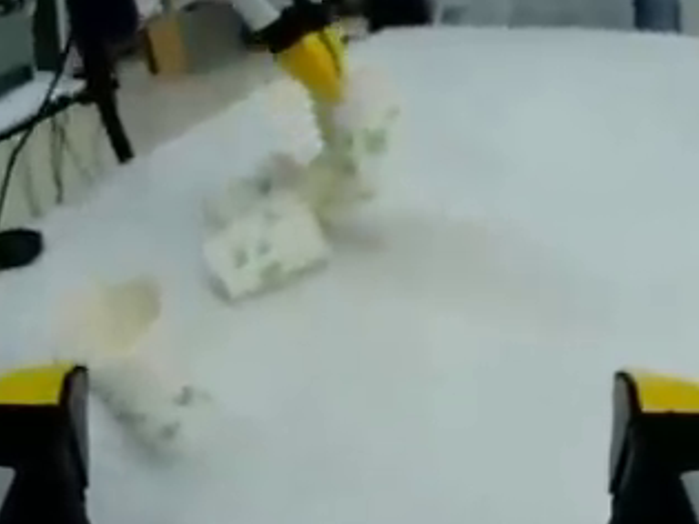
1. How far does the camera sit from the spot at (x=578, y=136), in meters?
0.490 meters
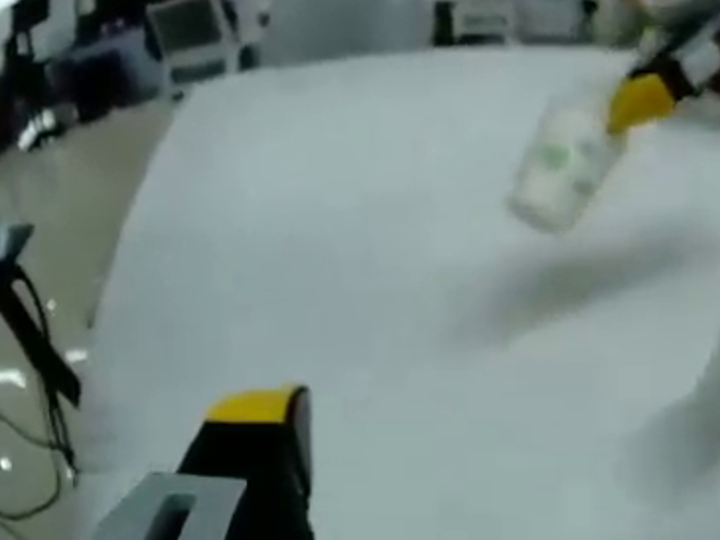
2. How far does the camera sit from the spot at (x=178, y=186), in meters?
0.564 meters
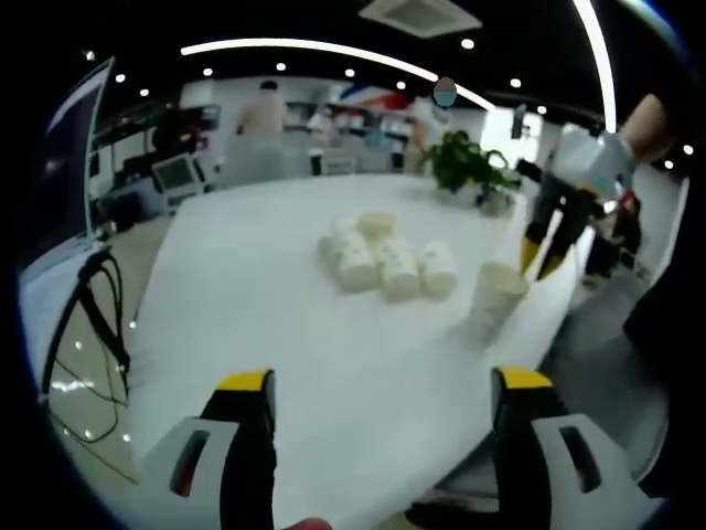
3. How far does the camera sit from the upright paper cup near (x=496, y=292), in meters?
0.245 meters
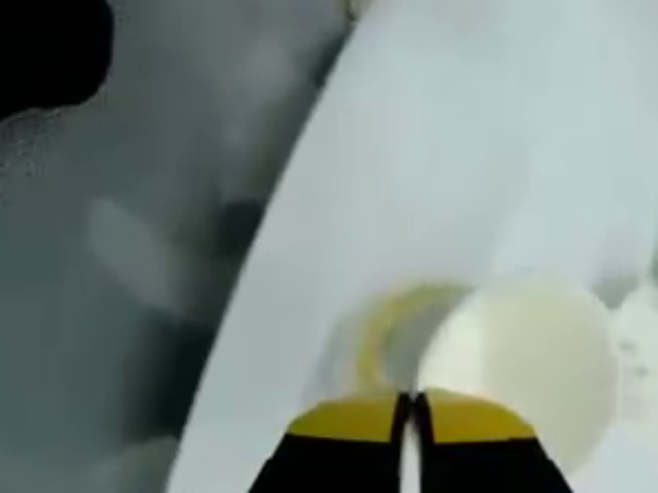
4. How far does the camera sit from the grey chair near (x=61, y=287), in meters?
0.206 meters
